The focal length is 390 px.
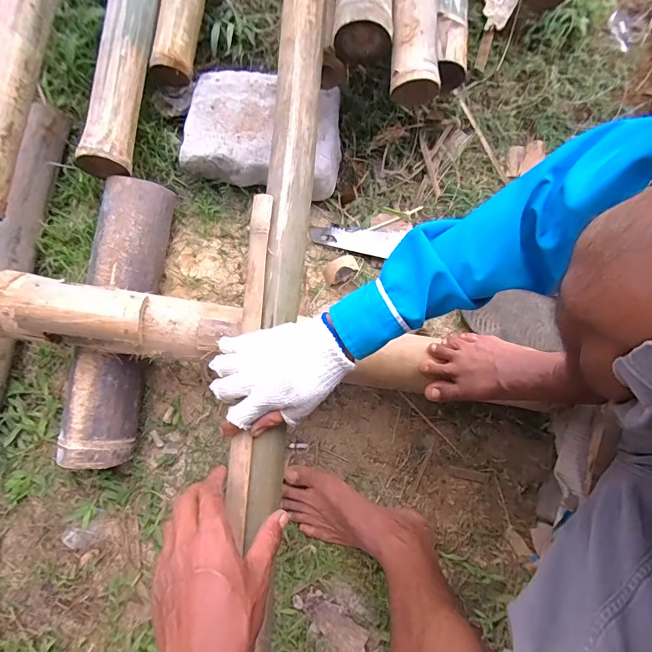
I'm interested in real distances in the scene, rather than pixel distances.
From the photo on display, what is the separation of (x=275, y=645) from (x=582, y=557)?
0.493m

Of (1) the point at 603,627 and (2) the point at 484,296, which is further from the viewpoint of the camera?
(2) the point at 484,296

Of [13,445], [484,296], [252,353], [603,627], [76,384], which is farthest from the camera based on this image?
[13,445]

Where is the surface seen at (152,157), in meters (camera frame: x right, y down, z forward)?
(-0.312, -0.303, 0.706)

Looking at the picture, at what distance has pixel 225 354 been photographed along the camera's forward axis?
443 millimetres

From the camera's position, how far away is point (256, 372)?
432 millimetres

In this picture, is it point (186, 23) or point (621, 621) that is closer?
point (621, 621)

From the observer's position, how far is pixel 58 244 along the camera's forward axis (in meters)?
0.660

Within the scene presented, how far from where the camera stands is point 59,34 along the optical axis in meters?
0.714

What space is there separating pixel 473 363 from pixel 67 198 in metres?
0.746

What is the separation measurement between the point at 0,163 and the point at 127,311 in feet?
0.984

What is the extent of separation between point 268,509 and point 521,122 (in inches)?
30.06

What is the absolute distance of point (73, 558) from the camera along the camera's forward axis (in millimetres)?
632

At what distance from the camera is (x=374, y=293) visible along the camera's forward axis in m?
0.391

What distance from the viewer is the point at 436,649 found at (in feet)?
1.080

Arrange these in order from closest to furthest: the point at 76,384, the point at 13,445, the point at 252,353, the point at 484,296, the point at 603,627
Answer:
the point at 603,627 → the point at 484,296 → the point at 252,353 → the point at 76,384 → the point at 13,445

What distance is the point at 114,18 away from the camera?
24.25 inches

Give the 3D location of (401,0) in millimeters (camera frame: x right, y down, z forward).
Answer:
(102, -436, 527)

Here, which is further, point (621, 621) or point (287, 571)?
point (287, 571)

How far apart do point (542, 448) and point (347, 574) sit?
0.373 m

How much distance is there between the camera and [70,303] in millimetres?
487

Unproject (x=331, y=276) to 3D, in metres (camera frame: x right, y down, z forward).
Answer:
(0.010, -0.086, 0.680)

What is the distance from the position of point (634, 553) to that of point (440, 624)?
6.81 inches
